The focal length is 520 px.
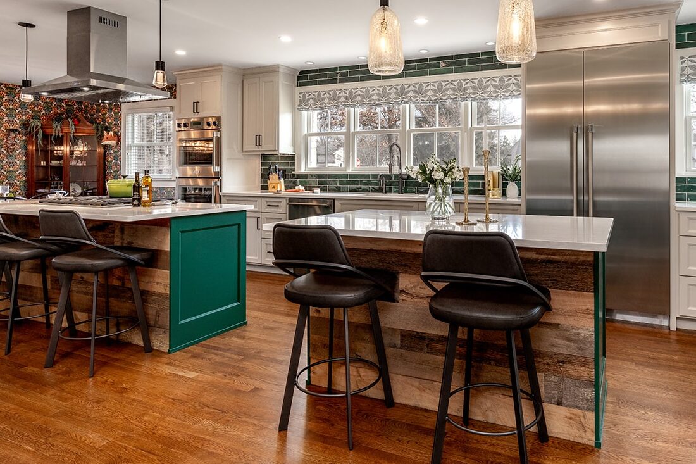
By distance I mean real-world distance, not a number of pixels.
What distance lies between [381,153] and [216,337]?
334cm

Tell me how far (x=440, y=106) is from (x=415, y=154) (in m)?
0.59

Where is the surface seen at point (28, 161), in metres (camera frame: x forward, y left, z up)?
(7.84, 4.79, 1.05)

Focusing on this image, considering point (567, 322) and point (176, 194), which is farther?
point (176, 194)

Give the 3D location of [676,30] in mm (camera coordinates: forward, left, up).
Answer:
(4562, -2869, 1756)

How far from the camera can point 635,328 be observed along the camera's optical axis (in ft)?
13.0

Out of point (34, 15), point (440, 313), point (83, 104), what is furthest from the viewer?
point (83, 104)

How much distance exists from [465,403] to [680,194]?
3.50m

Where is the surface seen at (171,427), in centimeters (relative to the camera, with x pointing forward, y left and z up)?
(231, 78, -86)

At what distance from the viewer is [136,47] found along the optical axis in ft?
17.9

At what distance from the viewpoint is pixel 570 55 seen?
421 cm

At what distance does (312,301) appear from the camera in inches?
83.5

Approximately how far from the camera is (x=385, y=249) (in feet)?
8.36

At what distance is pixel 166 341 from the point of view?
10.9ft

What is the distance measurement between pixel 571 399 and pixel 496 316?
69 centimetres

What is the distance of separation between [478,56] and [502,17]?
3.66 metres

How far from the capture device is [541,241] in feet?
6.31

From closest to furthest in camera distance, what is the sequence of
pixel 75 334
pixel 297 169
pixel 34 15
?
pixel 75 334, pixel 34 15, pixel 297 169

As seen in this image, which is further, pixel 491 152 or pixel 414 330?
pixel 491 152

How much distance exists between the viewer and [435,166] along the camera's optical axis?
2.69 m

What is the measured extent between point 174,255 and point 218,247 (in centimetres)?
40

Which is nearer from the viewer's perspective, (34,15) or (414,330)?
(414,330)

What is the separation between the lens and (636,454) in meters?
2.08
